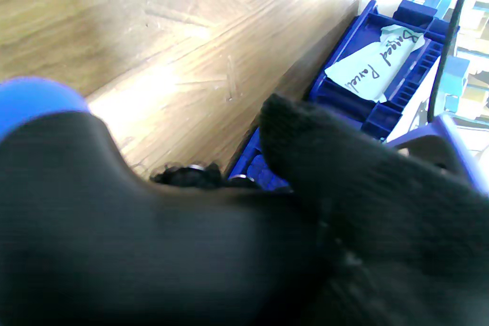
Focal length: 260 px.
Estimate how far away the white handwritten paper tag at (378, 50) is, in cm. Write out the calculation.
Actual size ~ 12.2 cm
Edge pixels: (351, 91), (396, 25)
Size in the image = sqrt((396 - 351)**2 + (91 - 25)**2) = 80 px
Depth = focal length * actual size / size in the image = 260 * 12.2 / 80 = 39.6 cm
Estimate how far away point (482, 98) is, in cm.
66.5
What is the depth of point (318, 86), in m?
0.411
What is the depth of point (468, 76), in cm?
71.3
